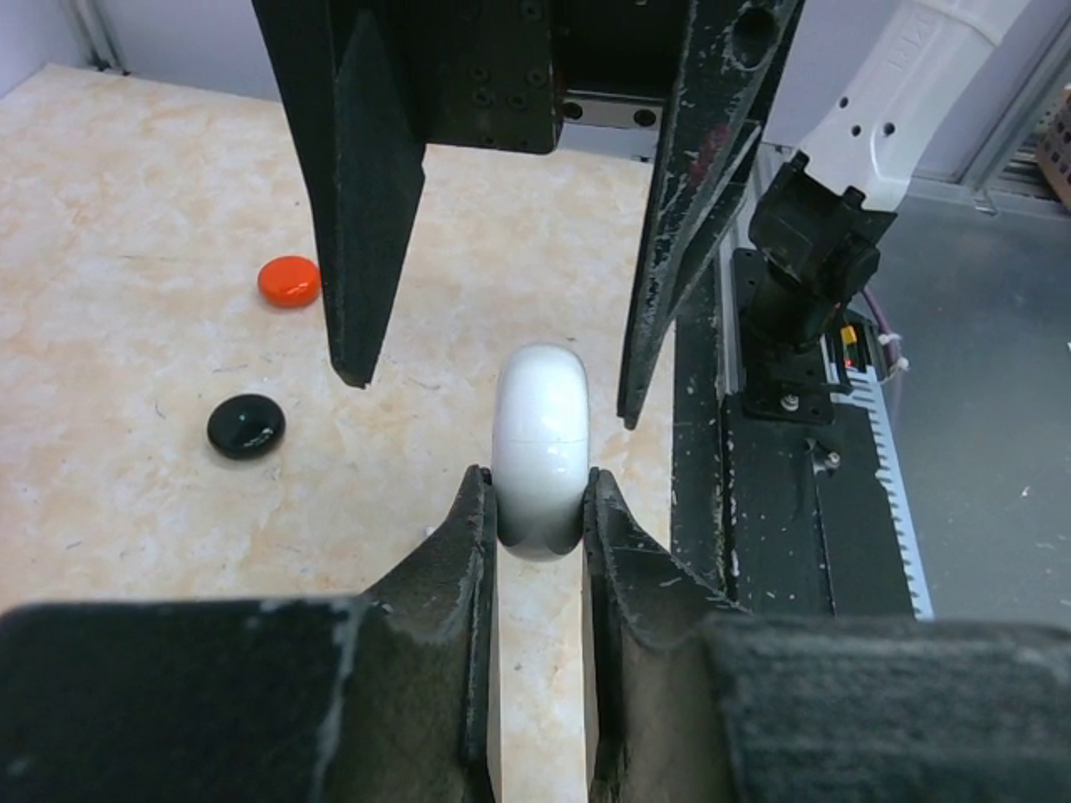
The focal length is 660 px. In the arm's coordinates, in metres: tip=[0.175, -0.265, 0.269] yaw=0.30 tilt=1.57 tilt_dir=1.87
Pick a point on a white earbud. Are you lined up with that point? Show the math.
White earbud: at (541, 460)
Where the gripper would land, going straight down: (548, 486)
Offset right in the image ≈ -0.002 m
Offset up in the image ≈ -0.010 m, after correcting for the viewing angle (in raw pixels, the point is above the landing spot)
Image right, in the arm's axes = (cos(yaw), sin(yaw)) = (cos(0.30), sin(0.30)) = (0.955, 0.296)
Image up, in the arm's axes = (-sin(yaw), cos(yaw)) = (-0.296, 0.955)
Move = offset right * image right + offset up * image up = -0.002 * (0.955, 0.296) + (-0.010) * (-0.296, 0.955) = (0.001, -0.010) m
New position = tip + move = (0.175, -0.265) + (0.001, -0.010) = (0.176, -0.275) m
Distance to move = sqrt(0.001^2 + (-0.010)^2) = 0.010 m
Lined up (within 0.02 m)? 0.010 < 0.02, so yes
